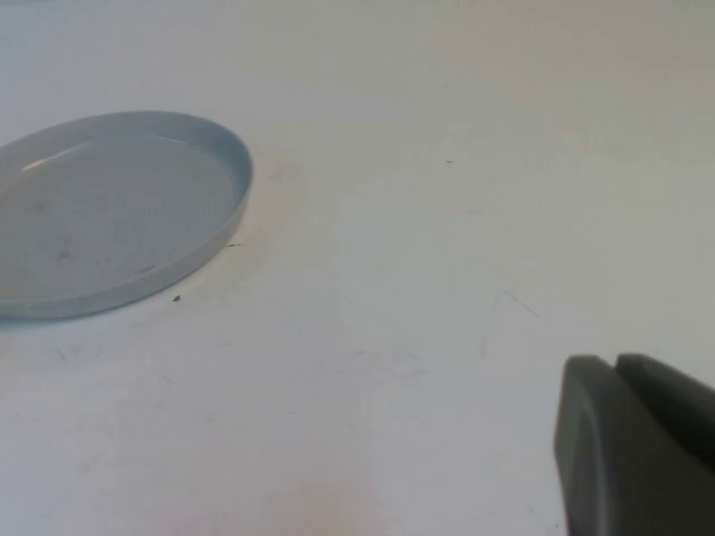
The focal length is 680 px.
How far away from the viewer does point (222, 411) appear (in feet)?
0.967

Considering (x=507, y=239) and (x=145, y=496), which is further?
(x=507, y=239)

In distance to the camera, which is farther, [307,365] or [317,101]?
[317,101]

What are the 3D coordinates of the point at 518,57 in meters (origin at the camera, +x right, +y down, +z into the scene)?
(0.134, -0.185, 0.561)

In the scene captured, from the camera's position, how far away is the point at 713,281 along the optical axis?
338 millimetres

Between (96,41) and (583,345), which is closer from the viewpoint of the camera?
(583,345)

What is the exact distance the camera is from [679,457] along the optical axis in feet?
0.270

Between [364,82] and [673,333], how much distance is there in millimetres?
327

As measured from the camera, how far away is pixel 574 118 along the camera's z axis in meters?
0.474

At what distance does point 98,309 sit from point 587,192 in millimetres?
281

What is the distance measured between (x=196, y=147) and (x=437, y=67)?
21.5cm

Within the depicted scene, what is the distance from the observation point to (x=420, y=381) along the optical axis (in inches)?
11.83

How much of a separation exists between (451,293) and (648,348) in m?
0.094

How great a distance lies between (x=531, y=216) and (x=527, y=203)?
0.48 inches

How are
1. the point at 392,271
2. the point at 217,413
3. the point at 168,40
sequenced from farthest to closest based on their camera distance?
1. the point at 168,40
2. the point at 392,271
3. the point at 217,413

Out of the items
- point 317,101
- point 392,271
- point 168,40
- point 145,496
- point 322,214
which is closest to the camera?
point 145,496

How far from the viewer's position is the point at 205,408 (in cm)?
29.7

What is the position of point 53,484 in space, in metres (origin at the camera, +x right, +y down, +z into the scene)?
(-0.120, 0.080, 0.272)

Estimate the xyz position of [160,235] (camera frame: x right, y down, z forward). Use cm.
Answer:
(-11.3, -2.8, 39.5)

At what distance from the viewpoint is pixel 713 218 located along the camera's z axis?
14.85 inches

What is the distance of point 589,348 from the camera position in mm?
308

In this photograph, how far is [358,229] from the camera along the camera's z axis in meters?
0.391

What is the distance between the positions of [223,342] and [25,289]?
0.122 meters
